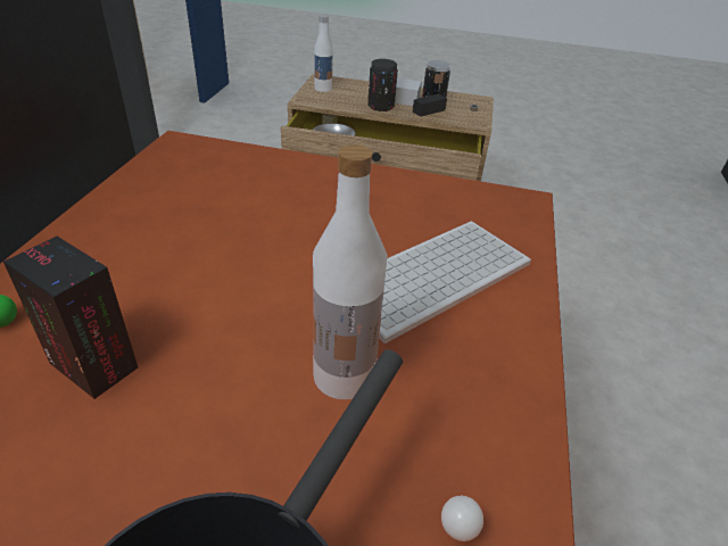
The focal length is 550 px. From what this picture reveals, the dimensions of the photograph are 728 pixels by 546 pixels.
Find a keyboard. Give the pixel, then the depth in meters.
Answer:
(443, 275), 0.813 meters

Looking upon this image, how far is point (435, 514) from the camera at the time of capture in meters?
0.54

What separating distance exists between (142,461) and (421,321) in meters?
0.38

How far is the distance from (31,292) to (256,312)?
275 millimetres

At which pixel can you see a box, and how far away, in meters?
(74,314), 0.556 meters

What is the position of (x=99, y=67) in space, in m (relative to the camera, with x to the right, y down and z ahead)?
(-0.523, -0.406, 1.078)

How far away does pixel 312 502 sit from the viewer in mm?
429

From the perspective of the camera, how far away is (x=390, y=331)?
719mm

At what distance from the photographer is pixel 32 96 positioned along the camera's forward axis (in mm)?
930

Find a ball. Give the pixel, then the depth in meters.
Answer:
[462,518], 0.503 meters

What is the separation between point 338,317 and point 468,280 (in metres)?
0.30

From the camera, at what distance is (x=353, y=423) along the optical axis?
0.47 m

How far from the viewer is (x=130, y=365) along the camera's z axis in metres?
0.65

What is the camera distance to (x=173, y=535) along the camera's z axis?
0.44 m

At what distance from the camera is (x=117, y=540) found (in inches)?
15.69

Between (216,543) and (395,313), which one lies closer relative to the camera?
(216,543)

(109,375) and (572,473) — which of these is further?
(572,473)

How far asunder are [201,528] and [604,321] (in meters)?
1.65

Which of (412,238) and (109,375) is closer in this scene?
(109,375)

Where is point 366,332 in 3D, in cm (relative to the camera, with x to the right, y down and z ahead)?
(0.3, 6.4, 58.5)

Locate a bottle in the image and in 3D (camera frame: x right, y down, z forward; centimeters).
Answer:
(348,283), at (-1.5, 1.1, 53.3)
